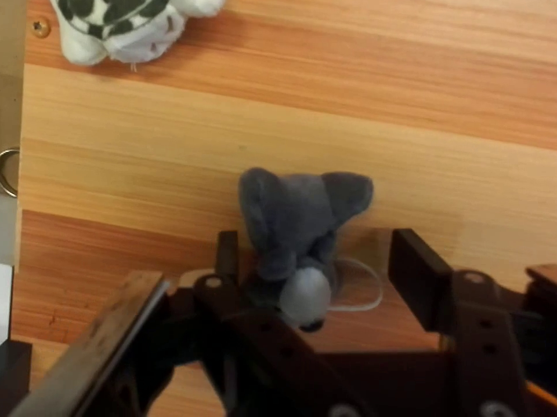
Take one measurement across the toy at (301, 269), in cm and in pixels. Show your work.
True span ≈ 5.7 cm
Edges: (299, 326), (306, 174)
Span in the image = √((306 − 299)² + (326 − 174)²) = 152 px
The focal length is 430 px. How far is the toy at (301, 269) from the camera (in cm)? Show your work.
Distance = focal length × true span ÷ span in the image = 430 × 5.7 ÷ 152 = 16.1 cm
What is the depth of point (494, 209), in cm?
17.1
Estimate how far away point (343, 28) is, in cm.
16.2
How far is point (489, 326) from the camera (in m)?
0.094
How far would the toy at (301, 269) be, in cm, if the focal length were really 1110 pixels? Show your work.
Distance = focal length × true span ÷ span in the image = 1110 × 5.7 ÷ 152 = 41.6 cm
